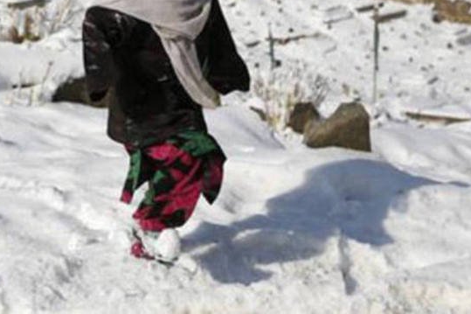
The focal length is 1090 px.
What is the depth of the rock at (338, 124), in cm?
527.3
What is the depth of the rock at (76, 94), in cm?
625.0
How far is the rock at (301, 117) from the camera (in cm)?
625.8
